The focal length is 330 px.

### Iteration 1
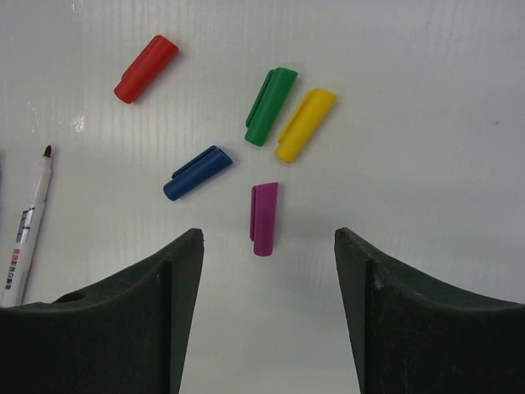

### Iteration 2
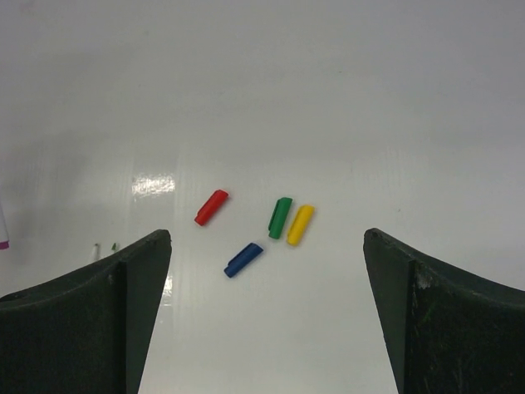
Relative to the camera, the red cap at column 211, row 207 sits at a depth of 32.6cm.
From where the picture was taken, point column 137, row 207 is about 34.2cm away.
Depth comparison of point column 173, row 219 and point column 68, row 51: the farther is point column 68, row 51.
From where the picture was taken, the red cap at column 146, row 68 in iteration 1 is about 17.5cm away.
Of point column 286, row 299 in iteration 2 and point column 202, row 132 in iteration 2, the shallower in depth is point column 286, row 299 in iteration 2.
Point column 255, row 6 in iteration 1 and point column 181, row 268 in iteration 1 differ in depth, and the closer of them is point column 181, row 268 in iteration 1.
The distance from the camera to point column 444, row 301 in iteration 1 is 6.6cm.
